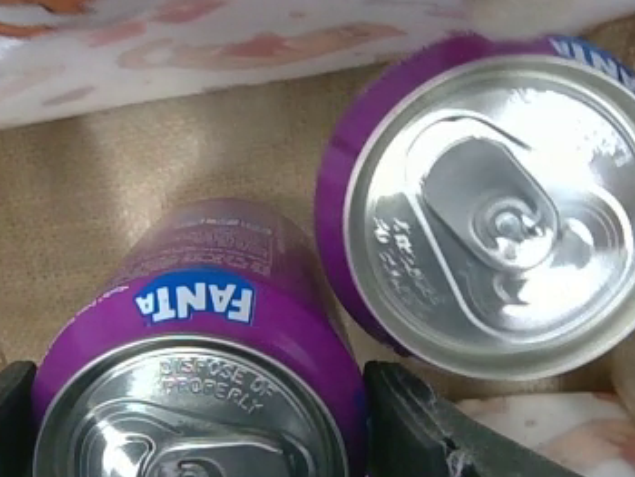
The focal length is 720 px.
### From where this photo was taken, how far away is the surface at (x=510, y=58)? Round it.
11 centimetres.

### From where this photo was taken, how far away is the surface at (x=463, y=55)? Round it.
12 centimetres.

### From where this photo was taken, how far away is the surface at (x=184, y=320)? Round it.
11 centimetres.

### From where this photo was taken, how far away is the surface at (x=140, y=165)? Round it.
24 centimetres.

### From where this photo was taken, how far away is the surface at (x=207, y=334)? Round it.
11 centimetres.

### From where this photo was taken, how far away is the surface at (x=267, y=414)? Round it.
11 centimetres.

